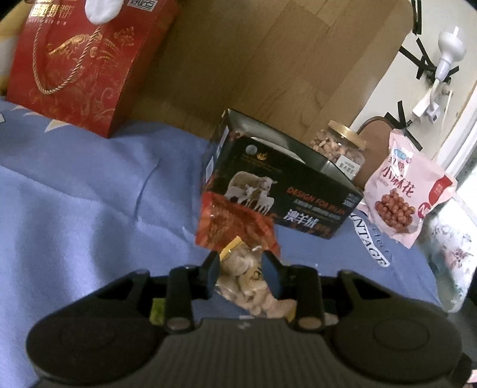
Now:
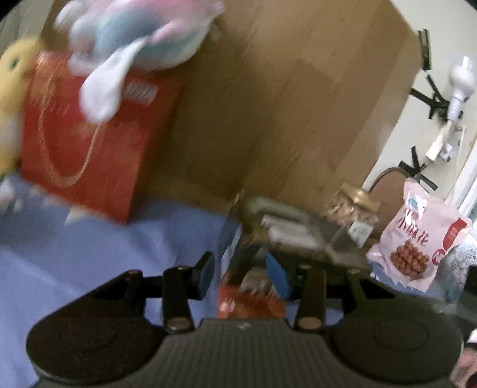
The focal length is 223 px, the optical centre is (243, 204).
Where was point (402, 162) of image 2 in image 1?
[388, 113]
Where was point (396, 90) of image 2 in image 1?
[385, 45]
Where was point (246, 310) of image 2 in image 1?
[230, 215]
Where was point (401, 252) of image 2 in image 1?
[386, 201]
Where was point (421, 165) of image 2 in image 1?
[407, 120]
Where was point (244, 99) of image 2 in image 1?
[236, 30]
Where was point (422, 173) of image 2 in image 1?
[408, 129]
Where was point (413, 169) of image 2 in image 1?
[399, 123]
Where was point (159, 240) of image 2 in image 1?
[140, 150]
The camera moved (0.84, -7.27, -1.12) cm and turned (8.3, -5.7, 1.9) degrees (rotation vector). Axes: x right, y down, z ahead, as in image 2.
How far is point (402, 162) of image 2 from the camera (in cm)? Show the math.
Same point in image 1: (388, 113)
Lens distortion: too large to triangulate
Depth ~ 43.2 cm
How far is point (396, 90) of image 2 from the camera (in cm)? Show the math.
Same point in image 1: (385, 45)
Lens distortion: too large to triangulate
Depth ~ 33.1 cm
